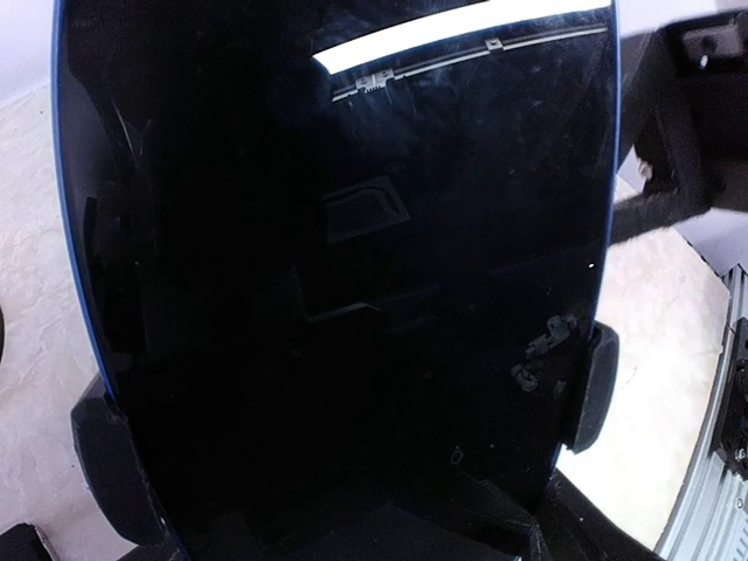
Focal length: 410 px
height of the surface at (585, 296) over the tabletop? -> Relative to the tabletop, the height of the surface at (585, 296) is 18.0 centimeters.
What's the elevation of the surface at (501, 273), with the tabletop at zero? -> The surface at (501, 273) is 18.2 centimeters above the tabletop.
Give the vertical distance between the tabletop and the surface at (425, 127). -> Relative to the tabletop, the height of the surface at (425, 127) is 19.7 centimeters.
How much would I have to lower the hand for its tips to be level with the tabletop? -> The fingertips are 12.5 centimeters off the tabletop.
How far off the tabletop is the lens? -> The camera is 22.9 centimeters above the tabletop.
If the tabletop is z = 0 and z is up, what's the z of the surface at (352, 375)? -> Relative to the tabletop, the height of the surface at (352, 375) is 16.8 centimeters.
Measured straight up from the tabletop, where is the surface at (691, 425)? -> Relative to the tabletop, the height of the surface at (691, 425) is 0.0 centimeters.
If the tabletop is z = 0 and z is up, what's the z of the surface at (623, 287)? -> Relative to the tabletop, the height of the surface at (623, 287) is 0.0 centimeters.
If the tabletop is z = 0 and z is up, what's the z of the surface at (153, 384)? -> Relative to the tabletop, the height of the surface at (153, 384) is 16.8 centimeters.
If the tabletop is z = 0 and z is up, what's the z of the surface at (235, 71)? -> Relative to the tabletop, the height of the surface at (235, 71) is 20.1 centimeters.
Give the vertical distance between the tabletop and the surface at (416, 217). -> The surface at (416, 217) is 18.7 centimeters above the tabletop.
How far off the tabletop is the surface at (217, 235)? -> Relative to the tabletop, the height of the surface at (217, 235) is 18.4 centimeters.
